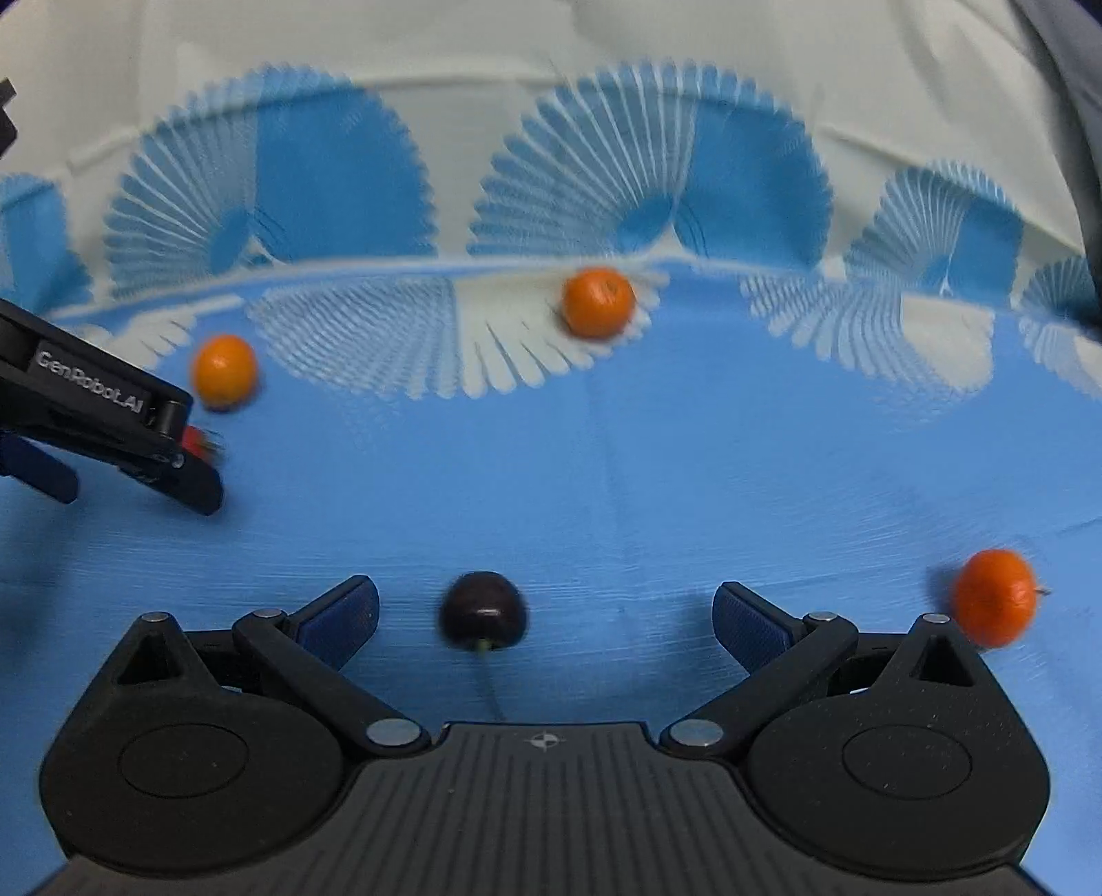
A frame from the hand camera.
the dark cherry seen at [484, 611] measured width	2.6 cm
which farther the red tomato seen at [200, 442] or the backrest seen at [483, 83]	the backrest
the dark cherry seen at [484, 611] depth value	14.1 cm
